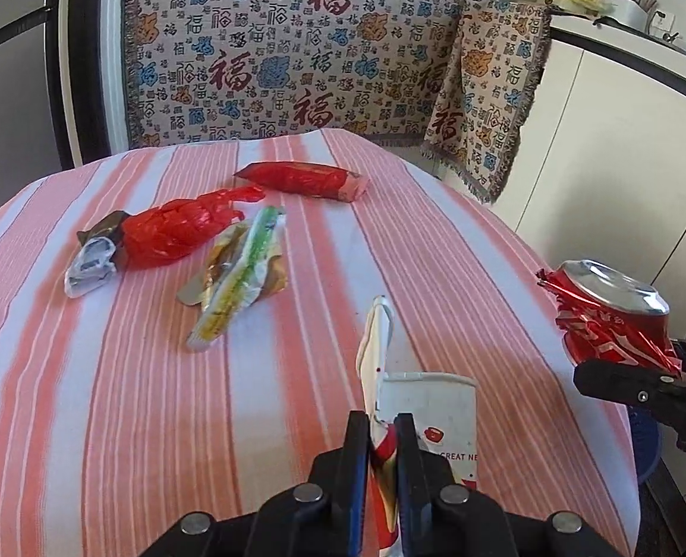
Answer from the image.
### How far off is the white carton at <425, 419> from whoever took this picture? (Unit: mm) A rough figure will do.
148

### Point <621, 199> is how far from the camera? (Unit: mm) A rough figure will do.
603

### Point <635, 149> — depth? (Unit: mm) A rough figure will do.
540

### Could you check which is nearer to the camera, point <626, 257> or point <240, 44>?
point <626, 257>

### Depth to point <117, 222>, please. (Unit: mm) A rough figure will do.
258

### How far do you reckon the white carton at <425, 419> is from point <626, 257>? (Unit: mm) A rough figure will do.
742

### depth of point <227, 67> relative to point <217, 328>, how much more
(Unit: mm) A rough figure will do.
650

